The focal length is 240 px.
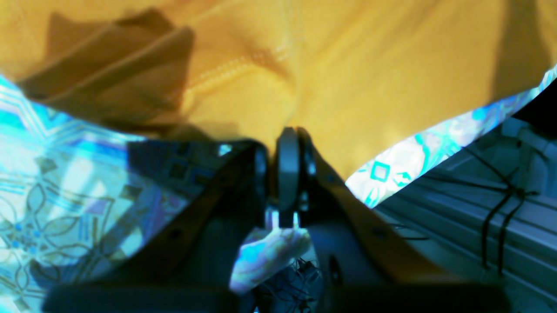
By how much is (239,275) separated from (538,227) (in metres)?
0.237

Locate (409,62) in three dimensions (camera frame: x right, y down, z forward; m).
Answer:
(0.076, -0.058, 0.141)

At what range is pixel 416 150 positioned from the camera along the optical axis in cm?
17.4

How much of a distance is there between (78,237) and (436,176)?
1.030ft

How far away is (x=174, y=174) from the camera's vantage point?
0.387ft

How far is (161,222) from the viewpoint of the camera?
12.0 cm

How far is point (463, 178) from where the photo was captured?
25.2cm

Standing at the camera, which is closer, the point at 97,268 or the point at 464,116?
the point at 97,268

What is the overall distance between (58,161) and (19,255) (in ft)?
0.154

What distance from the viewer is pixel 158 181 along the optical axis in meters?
0.116

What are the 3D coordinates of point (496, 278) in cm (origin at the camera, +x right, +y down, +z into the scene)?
(19.9, 11.2, 21.7)

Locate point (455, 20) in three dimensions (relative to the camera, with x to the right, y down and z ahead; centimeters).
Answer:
(11.2, -9.0, 15.1)

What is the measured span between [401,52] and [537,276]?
211 millimetres

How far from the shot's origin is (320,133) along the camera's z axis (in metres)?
0.128

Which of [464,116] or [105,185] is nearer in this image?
[105,185]

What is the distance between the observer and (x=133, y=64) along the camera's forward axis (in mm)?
90

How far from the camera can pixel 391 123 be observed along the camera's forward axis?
151 millimetres

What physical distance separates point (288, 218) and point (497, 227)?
0.212m

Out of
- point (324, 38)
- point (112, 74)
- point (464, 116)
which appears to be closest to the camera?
point (112, 74)

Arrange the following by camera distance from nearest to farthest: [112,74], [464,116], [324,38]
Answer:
[112,74] → [324,38] → [464,116]

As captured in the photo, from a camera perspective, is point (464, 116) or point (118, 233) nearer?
point (118, 233)

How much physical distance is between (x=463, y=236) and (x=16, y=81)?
1.103 feet

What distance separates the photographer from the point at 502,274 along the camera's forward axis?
0.688ft
